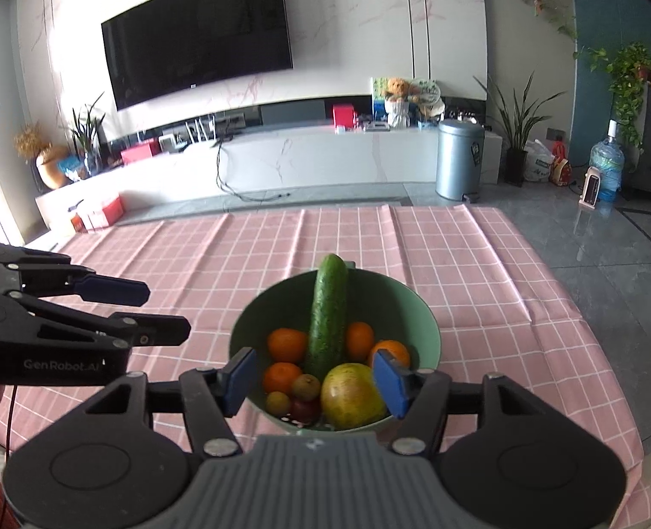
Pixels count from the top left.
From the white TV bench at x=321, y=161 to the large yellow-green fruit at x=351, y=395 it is five feet.
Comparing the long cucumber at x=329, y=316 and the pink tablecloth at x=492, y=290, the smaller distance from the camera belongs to the long cucumber.
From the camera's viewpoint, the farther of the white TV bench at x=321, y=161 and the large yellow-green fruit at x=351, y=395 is the white TV bench.
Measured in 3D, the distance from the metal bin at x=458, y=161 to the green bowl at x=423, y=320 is five feet.
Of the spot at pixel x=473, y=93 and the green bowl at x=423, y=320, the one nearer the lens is the green bowl at x=423, y=320.
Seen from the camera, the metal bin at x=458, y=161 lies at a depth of five feet.
